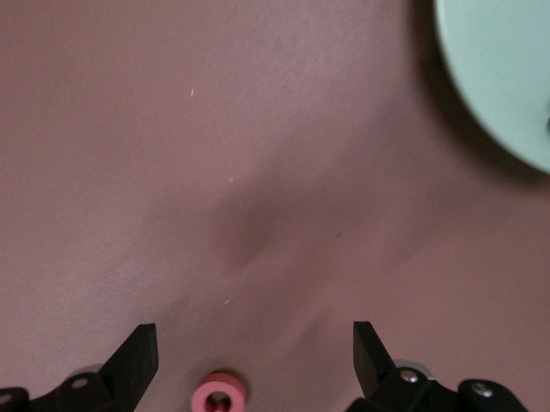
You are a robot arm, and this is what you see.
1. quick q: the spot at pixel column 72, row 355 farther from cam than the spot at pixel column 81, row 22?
Yes.
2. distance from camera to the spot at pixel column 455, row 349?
About 21.0 cm.
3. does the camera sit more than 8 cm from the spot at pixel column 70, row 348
Yes.
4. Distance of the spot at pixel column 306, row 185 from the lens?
About 19.3 cm.
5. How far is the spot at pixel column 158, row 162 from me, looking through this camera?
About 19.0 cm.
